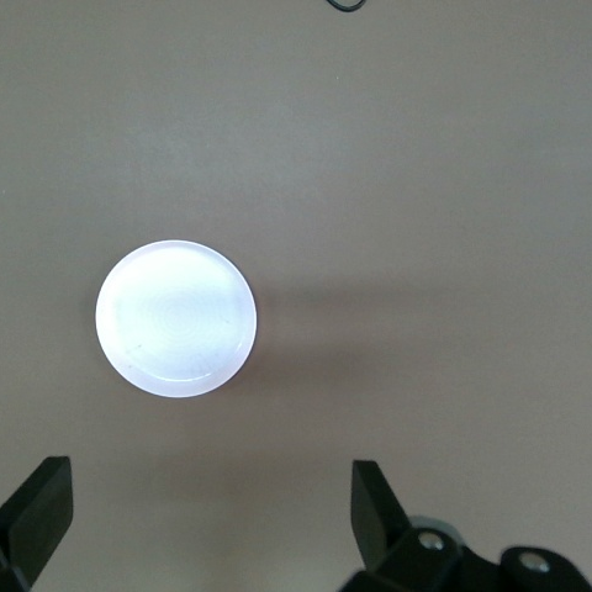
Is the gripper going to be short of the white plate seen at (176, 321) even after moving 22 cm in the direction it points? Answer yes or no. Yes.
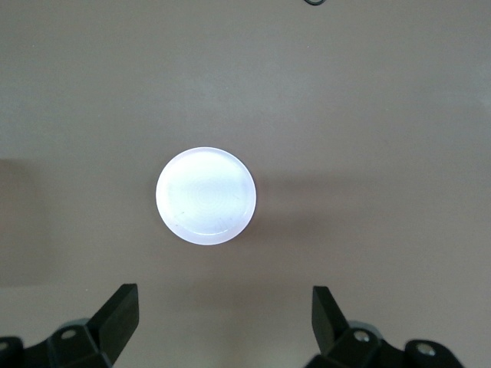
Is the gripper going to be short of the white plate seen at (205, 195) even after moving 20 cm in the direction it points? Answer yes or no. Yes.
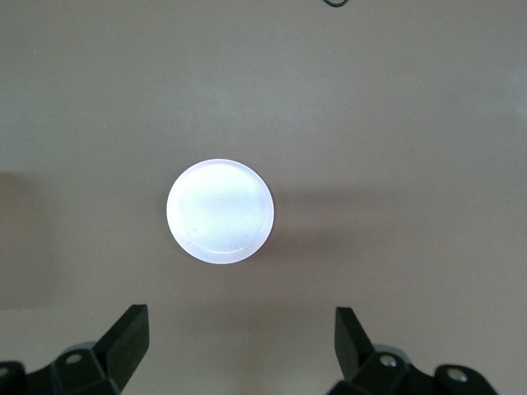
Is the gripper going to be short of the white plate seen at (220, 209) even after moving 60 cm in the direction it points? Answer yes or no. No.
